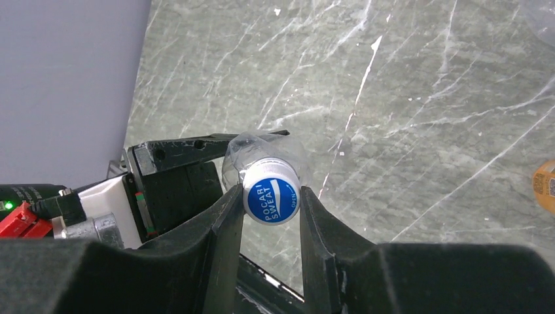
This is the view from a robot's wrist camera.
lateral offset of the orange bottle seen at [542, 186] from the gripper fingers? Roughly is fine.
Right: 27 cm
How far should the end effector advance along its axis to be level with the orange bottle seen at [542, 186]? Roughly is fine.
8 cm
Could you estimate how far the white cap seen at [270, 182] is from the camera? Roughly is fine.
14 cm
